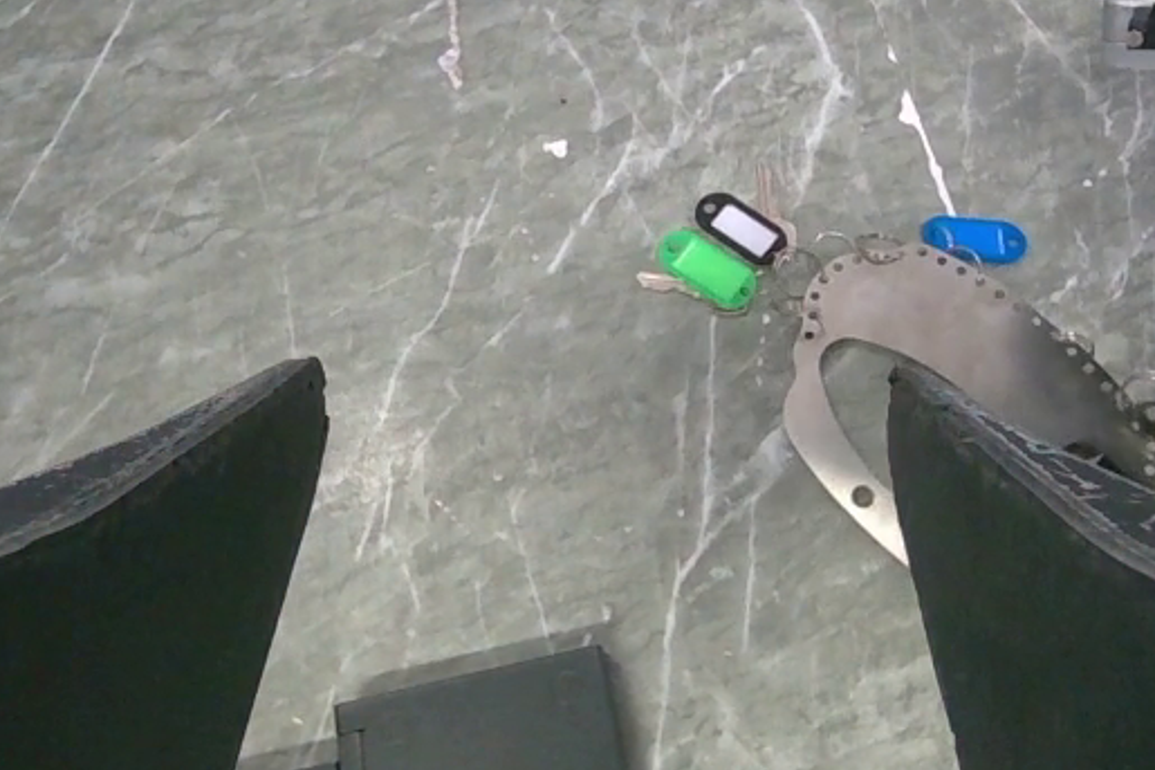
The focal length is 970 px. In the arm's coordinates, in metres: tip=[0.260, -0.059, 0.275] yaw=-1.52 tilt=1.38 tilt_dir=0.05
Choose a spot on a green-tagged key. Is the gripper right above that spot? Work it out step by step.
Green-tagged key: at (696, 261)
Spot straight below the gripper: (638, 633)
Gap right in the image: about 0.025 m
Gap up in the image: about 0.159 m
Image right, in the arm's axes = (cos(yaw), sin(yaw)) = (cos(-1.52), sin(-1.52)) = (0.051, -0.999)
Image up, in the arm's axes = (-sin(yaw), cos(yaw)) = (0.999, 0.051)
Move = gap right * image right + gap up * image up = 0.025 * (0.051, -0.999) + 0.159 * (0.999, 0.051) = (0.160, -0.017) m
Goal = tip + move = (0.260, -0.059) + (0.160, -0.017) = (0.420, -0.076) m
Length of the move = sqrt(0.160^2 + (-0.017)^2) = 0.161 m
Lined up (within 0.02 m)? 0.161 >= 0.02, so no
